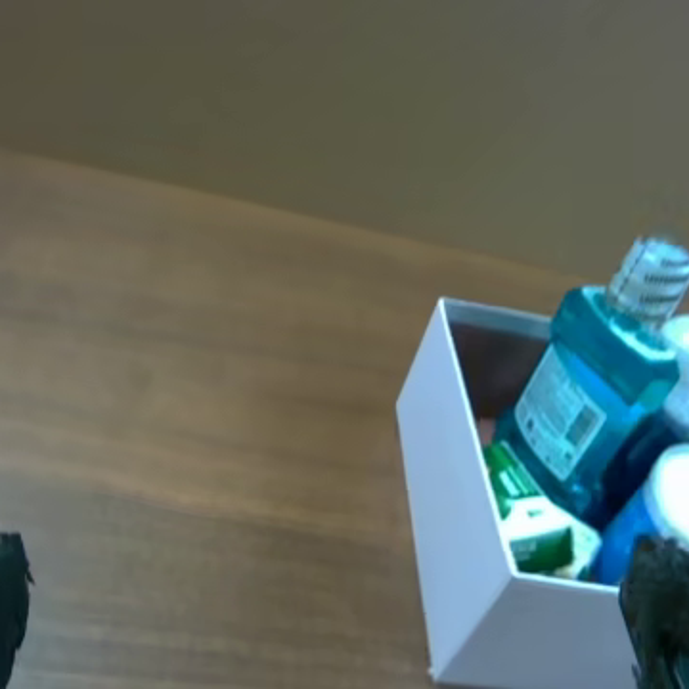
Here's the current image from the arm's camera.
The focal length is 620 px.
[request] How far am I from the bottle located at column 605, row 374, measured at the fingertips?
[reply] around 260 millimeters
